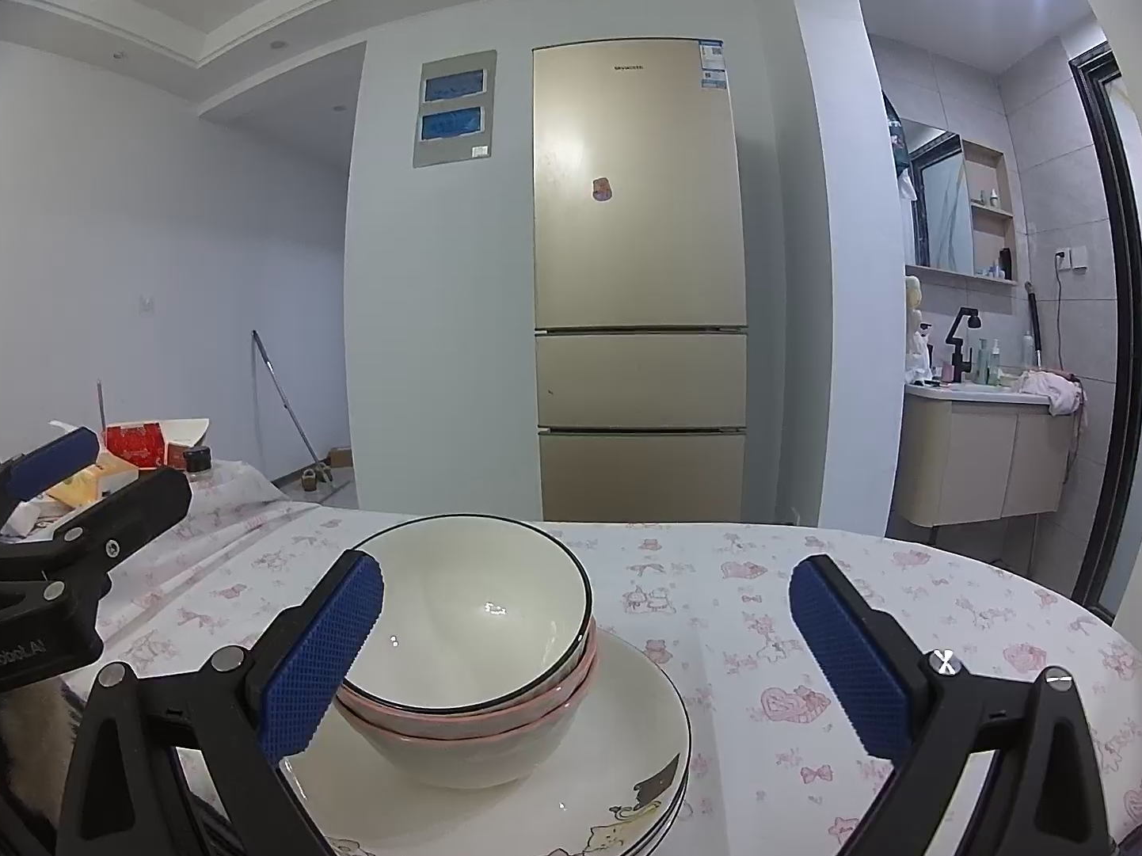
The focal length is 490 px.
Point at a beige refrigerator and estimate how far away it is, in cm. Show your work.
Position in the image: (639, 209)
Endpoints: (535, 282), (743, 279)
Size in the image = √((743 − 535)² + (282 − 279)²) = 208 px
True size ≈ 51.3 cm
Distance from the camera = focal length × true size / size in the image = 490 × 51.3 / 208 = 120.9 cm
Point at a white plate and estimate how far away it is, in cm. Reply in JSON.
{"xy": [639, 742], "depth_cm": 19.8}
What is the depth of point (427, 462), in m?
1.85
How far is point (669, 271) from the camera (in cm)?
112.6
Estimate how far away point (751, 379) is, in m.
1.66
